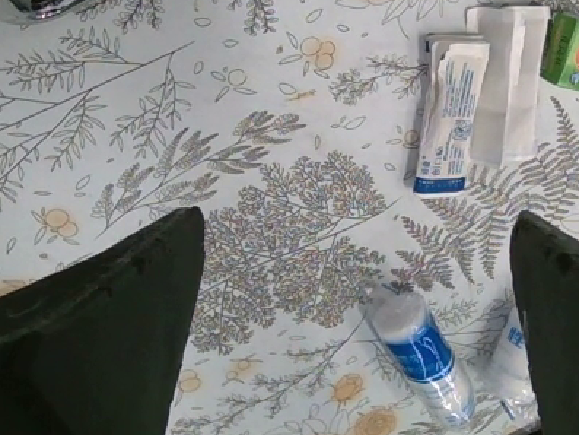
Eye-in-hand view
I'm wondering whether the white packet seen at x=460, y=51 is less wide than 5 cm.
yes
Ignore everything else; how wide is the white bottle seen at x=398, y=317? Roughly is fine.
3 cm
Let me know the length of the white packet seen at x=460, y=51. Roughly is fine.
8 cm
